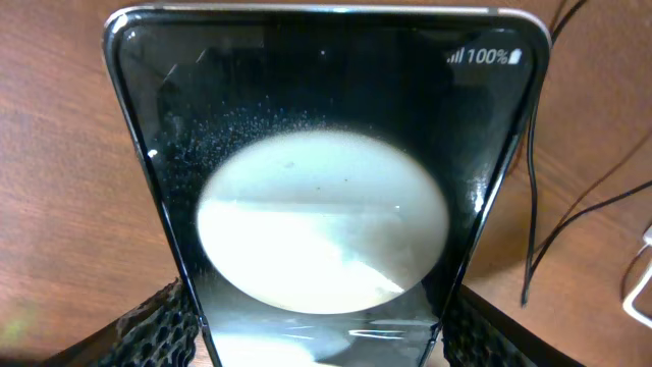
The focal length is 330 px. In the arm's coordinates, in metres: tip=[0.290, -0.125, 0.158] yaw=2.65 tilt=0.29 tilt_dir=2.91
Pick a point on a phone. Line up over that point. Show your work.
Phone: at (327, 117)
Going straight down, the gripper lands at: (323, 301)
Offset right in the picture ≈ -0.004 m
Offset up in the picture ≈ 0.056 m
Picture right, in the arm's axes = (cos(yaw), sin(yaw)) = (cos(2.65), sin(2.65)) = (-0.882, 0.472)
Picture up, in the arm's axes = (-sin(yaw), cos(yaw)) = (-0.472, -0.882)
Move = offset right × picture right + offset up × picture up = -0.004 × (-0.882, 0.472) + 0.056 × (-0.472, -0.882) = (-0.023, -0.051) m
New position = tip + move = (0.290, -0.125) + (-0.023, -0.051) = (0.267, -0.176) m
Distance to move = √((-0.023)² + (-0.051)²) = 0.056 m
Lined up to begin with (within 0.02 m)? 0.056 ≥ 0.02, so no
